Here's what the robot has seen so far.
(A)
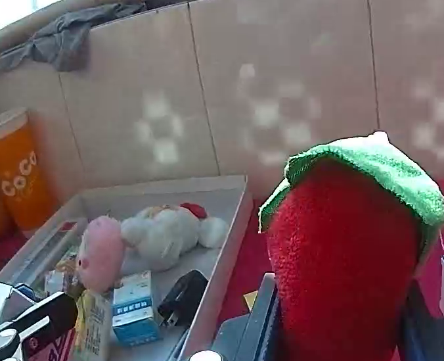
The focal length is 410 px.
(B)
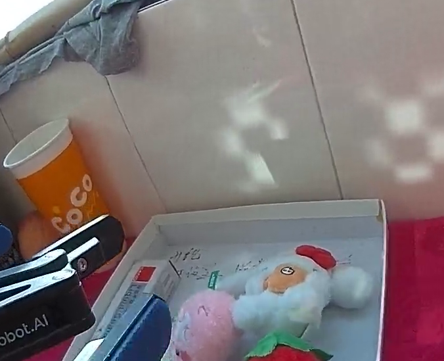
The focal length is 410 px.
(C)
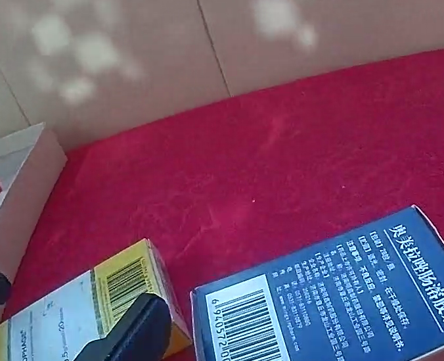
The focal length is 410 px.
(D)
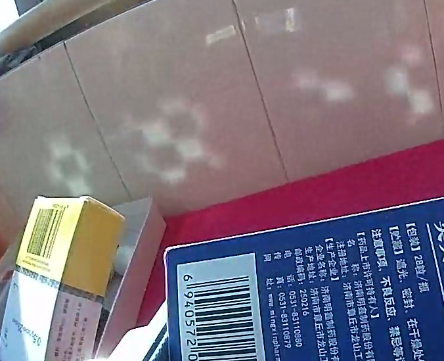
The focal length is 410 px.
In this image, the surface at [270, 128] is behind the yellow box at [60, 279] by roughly 31 centimeters.
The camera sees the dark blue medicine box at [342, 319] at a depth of 8 centimeters.
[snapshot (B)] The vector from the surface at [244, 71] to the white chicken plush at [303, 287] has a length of 18 centimeters.
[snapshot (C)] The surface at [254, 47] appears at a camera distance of 31 centimeters.
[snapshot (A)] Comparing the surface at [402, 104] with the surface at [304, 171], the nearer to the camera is the surface at [304, 171].
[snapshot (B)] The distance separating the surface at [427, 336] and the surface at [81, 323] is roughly 24 centimeters.
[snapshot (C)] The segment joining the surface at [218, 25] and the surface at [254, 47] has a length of 3 centimeters.
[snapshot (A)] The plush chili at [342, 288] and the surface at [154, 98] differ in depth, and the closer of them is the plush chili at [342, 288].
